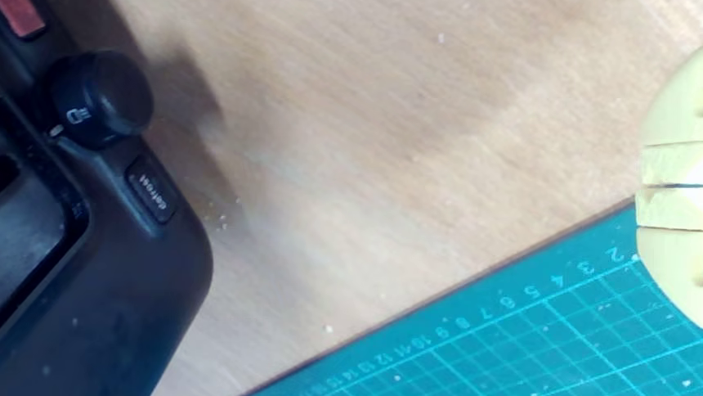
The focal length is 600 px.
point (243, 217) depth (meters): 0.329
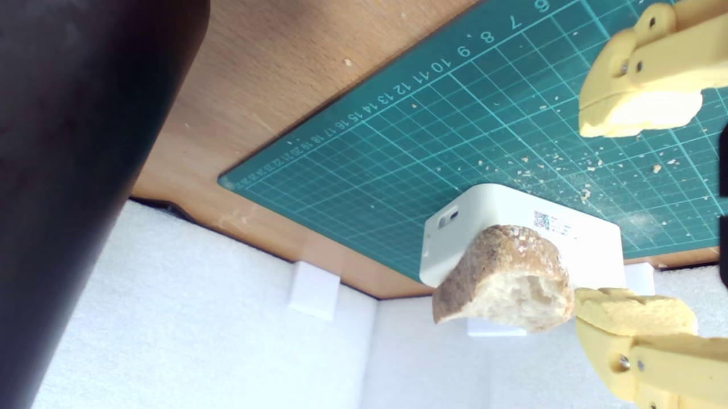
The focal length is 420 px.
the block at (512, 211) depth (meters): 0.328
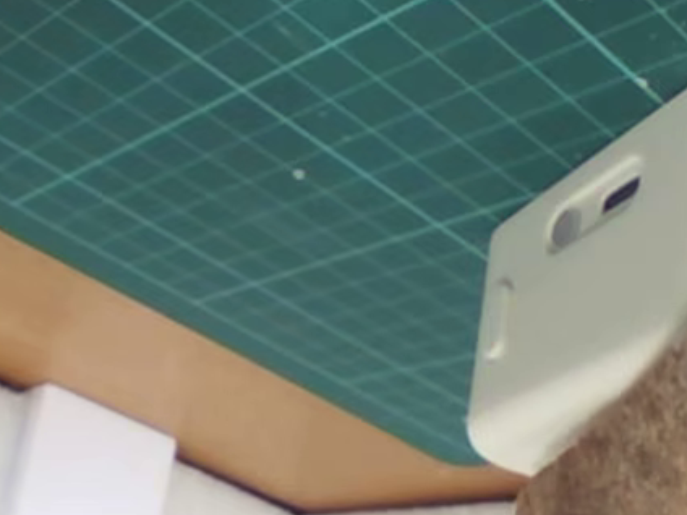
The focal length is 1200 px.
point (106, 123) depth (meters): 0.314
